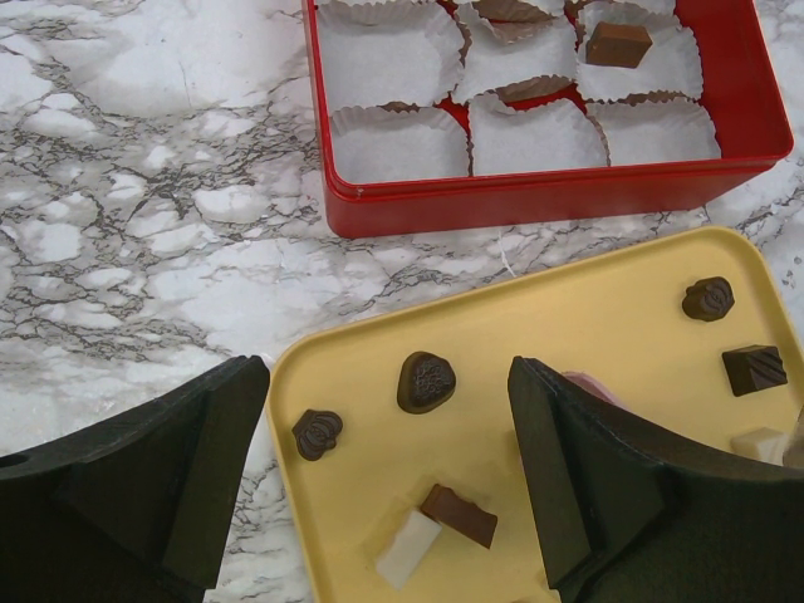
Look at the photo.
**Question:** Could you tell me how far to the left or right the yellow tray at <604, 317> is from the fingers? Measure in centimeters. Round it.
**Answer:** Right 12 cm

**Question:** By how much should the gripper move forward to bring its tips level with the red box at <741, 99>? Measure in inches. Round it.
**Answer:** 8 in

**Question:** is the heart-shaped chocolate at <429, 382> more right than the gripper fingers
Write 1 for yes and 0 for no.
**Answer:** 1

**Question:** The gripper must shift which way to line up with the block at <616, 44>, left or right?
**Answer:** Right

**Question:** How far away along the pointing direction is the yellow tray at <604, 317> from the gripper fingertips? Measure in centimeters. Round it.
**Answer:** 10 cm

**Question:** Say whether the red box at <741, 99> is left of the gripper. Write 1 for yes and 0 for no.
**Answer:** 0

